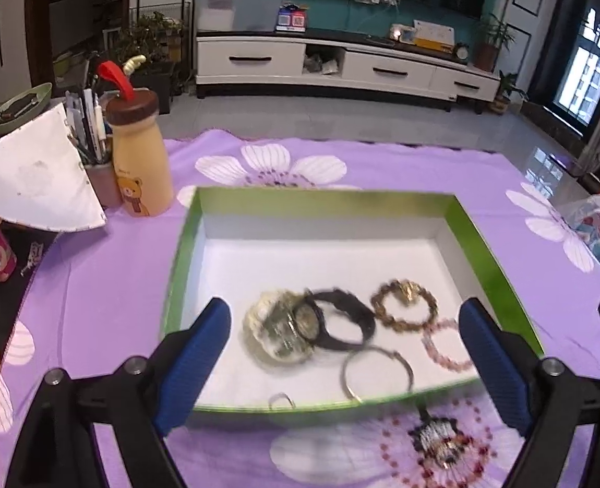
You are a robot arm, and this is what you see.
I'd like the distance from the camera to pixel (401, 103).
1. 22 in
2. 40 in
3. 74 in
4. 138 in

3. 74 in

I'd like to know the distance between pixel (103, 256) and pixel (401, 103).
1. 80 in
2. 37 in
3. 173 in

1. 80 in

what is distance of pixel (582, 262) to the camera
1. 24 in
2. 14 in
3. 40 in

2. 14 in

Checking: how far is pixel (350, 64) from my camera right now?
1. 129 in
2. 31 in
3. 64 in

3. 64 in

